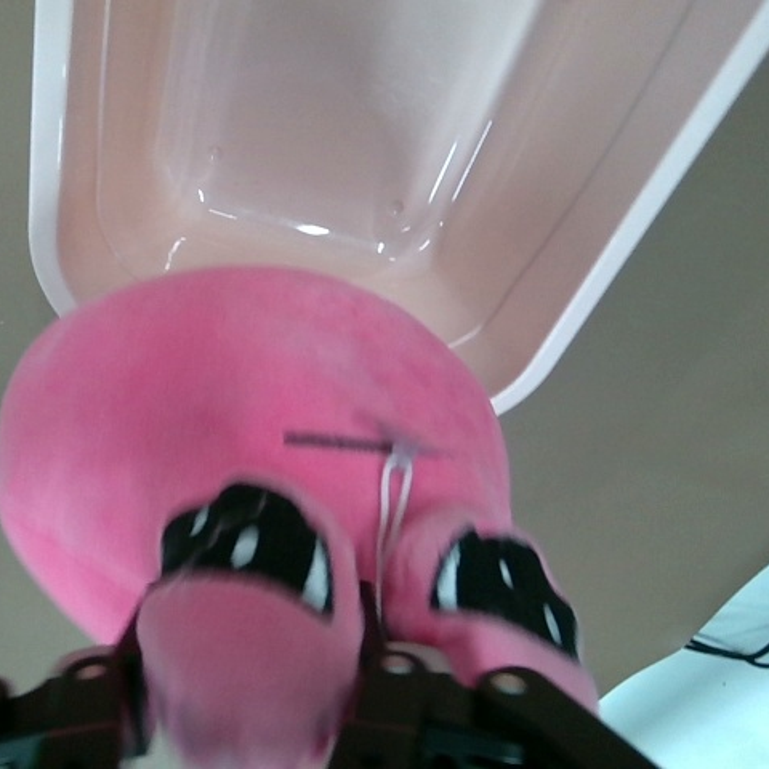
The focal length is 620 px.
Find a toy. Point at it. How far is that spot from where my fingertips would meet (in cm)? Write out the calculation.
Where the fingertips would meet: pixel (259, 612), depth ≈ 16.4 cm
Toy: pixel (229, 444), depth ≈ 17.6 cm
Ahead = object depth − fingertip depth = 17.6 − 16.4 = 1.2 cm
Right of the fingertips ≈ -0.9 cm
Down from the fingertips ≈ -4.3 cm
Straight-line distance = √(ahead² + right² + down²) = √(1.2² + (-0.9)² + (-4.3)²) = 4.6 cm
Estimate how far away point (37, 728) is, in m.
0.102
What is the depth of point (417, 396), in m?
0.188
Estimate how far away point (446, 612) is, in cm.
13.8
